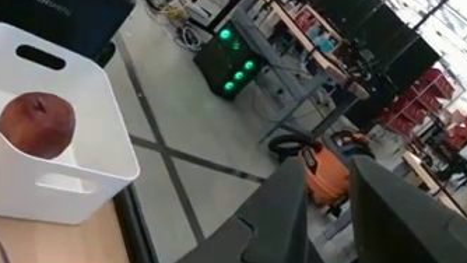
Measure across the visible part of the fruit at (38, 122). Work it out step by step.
Real size ≈ 6.6 cm
Edges: (6, 107), (71, 139)
Size in the image = sqrt((71 - 6)^2 + (139 - 107)^2) = 72 px
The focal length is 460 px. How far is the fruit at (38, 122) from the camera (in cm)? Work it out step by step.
Distance from the camera = focal length * real size / size in the image = 460 * 6.6 / 72 = 42.2 cm
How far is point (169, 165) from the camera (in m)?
2.264
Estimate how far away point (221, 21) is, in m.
3.685
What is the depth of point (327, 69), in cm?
307.6
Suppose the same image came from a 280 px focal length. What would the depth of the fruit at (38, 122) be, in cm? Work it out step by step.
Distance from the camera = focal length * real size / size in the image = 280 * 6.6 / 72 = 25.7 cm
